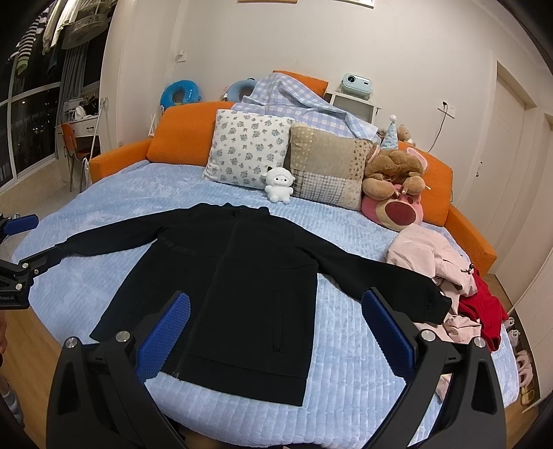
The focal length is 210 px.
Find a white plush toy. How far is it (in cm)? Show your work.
Pixel: (279, 181)
Endpoints: (266, 184), (290, 186)
Span in the image = √((290 - 266)² + (186 - 184)²) = 24 px
Physical span ≈ 10.9 cm
Depth = focal length × physical span / span in the image = 210 × 10.9 / 24 = 95.4 cm
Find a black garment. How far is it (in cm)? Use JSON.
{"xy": [246, 267], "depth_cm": 55.4}
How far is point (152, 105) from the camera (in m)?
1.247
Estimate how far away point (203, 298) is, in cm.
45.3
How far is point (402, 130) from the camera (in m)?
1.061
